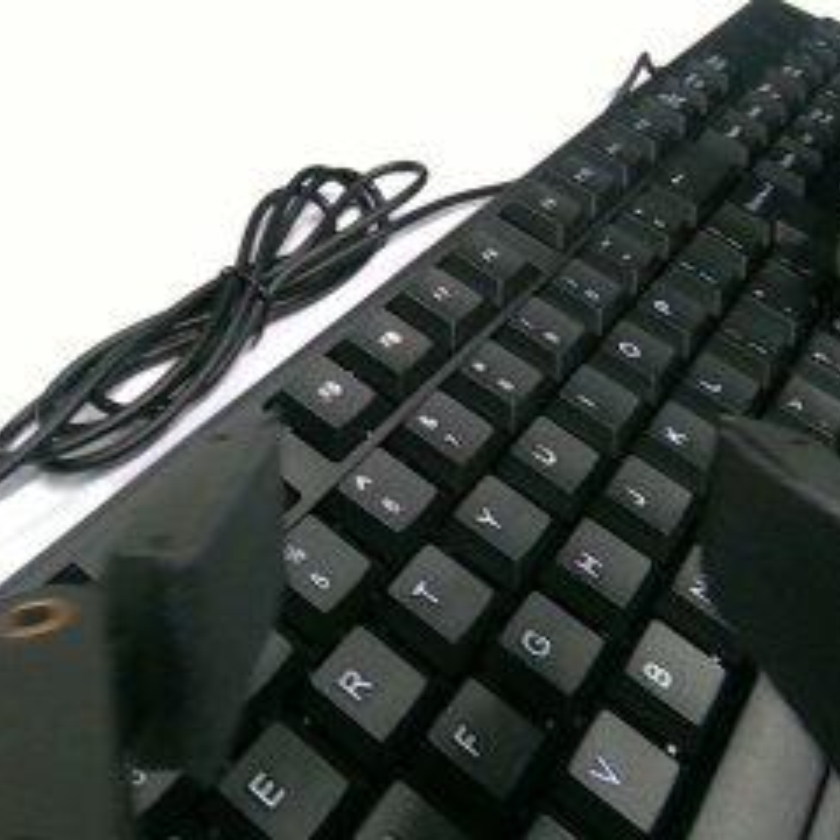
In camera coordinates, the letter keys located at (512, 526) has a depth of 14 cm.
